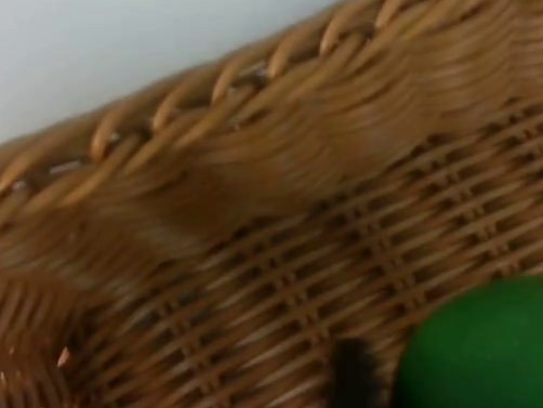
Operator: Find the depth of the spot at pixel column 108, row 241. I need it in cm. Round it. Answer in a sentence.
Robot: Its depth is about 17 cm.
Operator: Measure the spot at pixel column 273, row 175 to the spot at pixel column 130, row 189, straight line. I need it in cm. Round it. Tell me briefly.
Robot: Roughly 4 cm in a straight line.
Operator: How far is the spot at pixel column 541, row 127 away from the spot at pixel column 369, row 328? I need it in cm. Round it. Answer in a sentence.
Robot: The distance is about 7 cm.
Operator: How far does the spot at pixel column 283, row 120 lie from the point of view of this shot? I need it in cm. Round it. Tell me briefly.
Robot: Depth: 18 cm.
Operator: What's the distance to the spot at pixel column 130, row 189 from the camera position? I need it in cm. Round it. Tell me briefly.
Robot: Around 17 cm.
